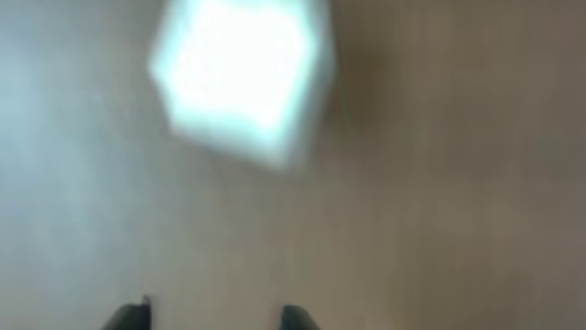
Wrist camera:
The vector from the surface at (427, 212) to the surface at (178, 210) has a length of 3 inches.
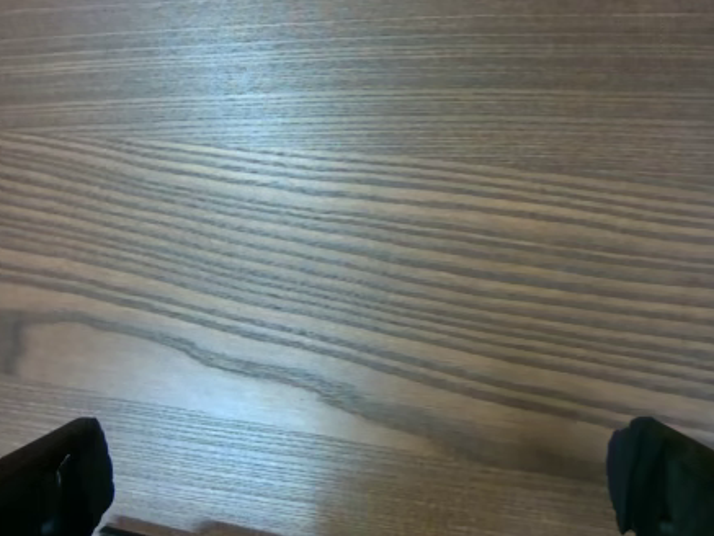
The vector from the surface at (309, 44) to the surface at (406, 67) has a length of 2 inches.
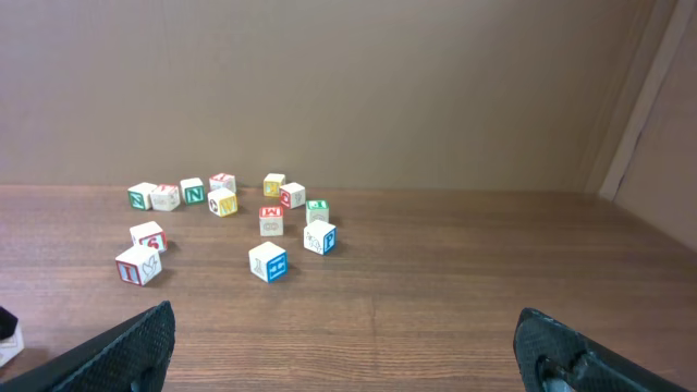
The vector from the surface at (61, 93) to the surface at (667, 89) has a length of 38 inches.
